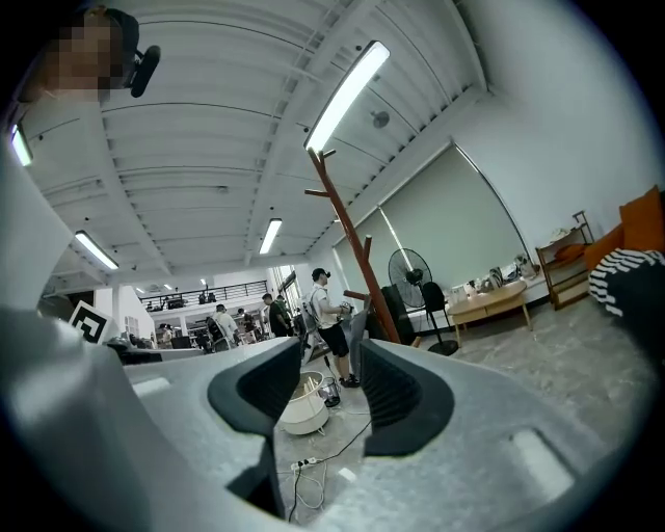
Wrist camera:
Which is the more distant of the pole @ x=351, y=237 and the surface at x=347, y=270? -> the surface at x=347, y=270
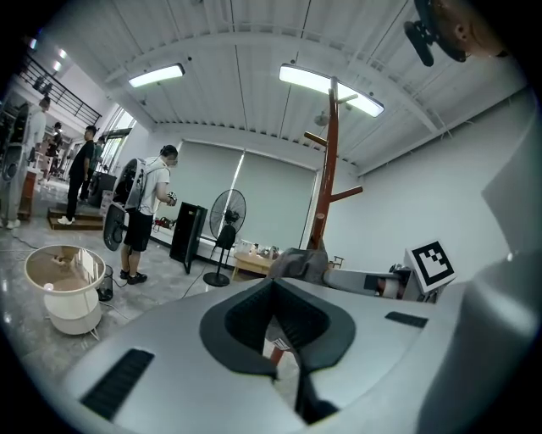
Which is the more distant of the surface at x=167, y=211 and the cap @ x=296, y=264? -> the surface at x=167, y=211
